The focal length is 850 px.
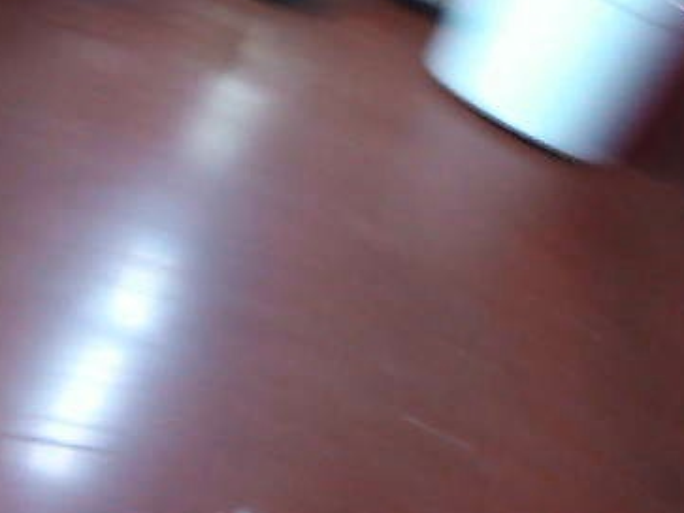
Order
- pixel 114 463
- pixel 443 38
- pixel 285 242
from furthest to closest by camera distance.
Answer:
pixel 443 38 > pixel 285 242 > pixel 114 463

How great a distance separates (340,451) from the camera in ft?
0.80

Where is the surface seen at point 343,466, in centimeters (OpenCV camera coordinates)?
(0.0, 5.8, 23.9)

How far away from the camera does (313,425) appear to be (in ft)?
0.81

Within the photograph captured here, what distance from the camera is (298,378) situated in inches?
10.11

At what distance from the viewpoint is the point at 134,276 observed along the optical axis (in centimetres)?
26.3

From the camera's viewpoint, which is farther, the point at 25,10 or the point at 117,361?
the point at 25,10

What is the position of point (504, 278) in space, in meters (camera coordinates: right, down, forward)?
(0.063, 0.008, 0.333)

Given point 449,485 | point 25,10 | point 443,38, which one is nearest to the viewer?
point 449,485

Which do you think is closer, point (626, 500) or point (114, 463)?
point (114, 463)

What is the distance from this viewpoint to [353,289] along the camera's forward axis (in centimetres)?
29.7

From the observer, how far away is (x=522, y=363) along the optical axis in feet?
0.98

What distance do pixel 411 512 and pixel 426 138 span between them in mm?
199

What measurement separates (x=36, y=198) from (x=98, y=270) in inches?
1.41

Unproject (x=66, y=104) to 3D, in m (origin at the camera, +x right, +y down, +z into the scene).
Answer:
(-0.103, -0.057, 0.313)

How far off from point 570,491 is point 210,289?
4.97 inches

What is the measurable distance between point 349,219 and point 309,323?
6.2 cm

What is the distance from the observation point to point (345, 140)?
14.37 inches

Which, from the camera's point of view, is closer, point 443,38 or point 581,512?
point 581,512

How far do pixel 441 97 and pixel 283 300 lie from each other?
7.42 inches

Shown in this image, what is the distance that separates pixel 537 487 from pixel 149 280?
0.437 ft

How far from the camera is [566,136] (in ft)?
1.38

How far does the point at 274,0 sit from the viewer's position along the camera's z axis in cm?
43.6
